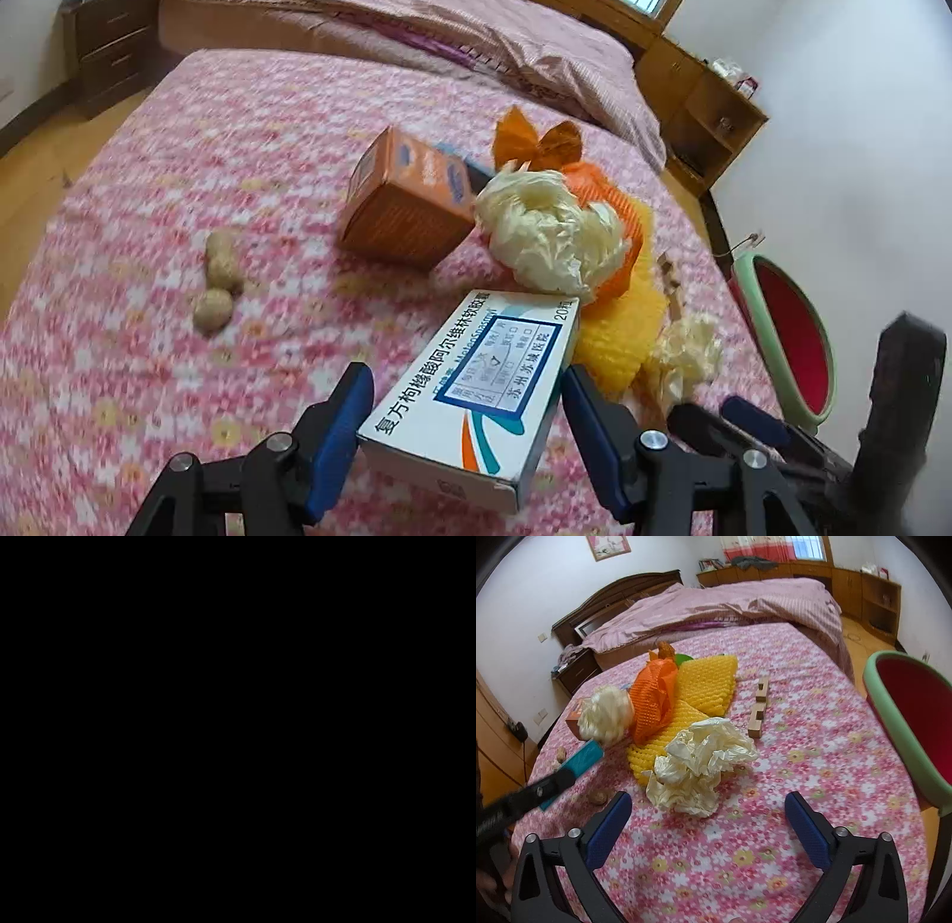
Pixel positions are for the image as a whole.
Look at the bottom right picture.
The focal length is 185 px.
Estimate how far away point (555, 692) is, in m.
1.364
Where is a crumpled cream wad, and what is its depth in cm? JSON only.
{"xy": [702, 765], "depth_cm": 11.6}
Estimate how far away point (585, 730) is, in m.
0.144
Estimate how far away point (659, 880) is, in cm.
10.0
